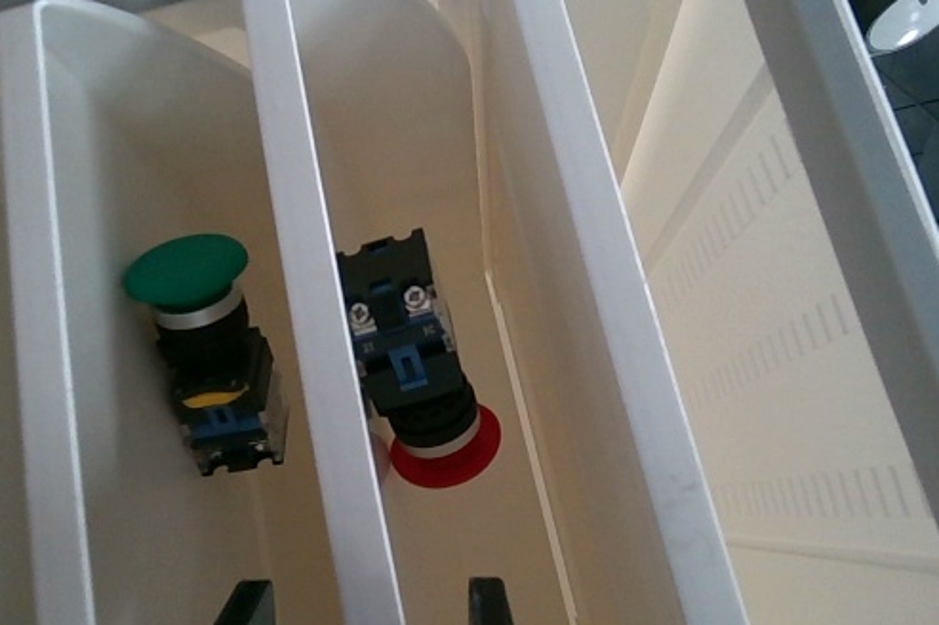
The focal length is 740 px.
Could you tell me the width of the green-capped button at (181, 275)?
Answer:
35mm.
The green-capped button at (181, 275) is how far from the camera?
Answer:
223mm.
